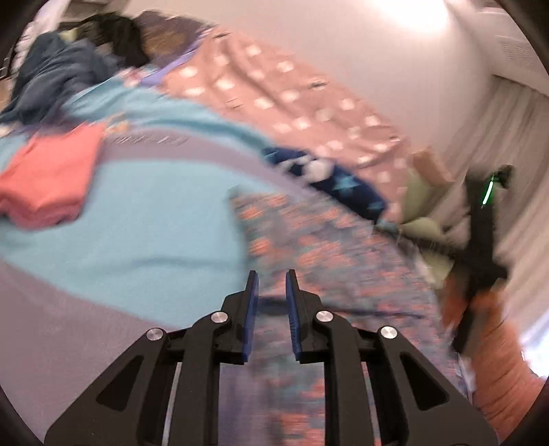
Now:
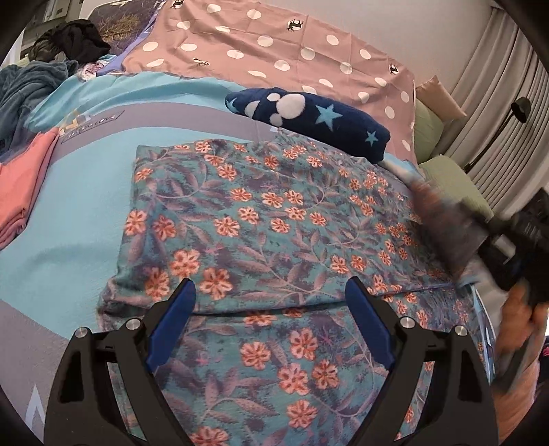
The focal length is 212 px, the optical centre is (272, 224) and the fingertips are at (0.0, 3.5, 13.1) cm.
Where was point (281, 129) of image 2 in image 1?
[318, 193]
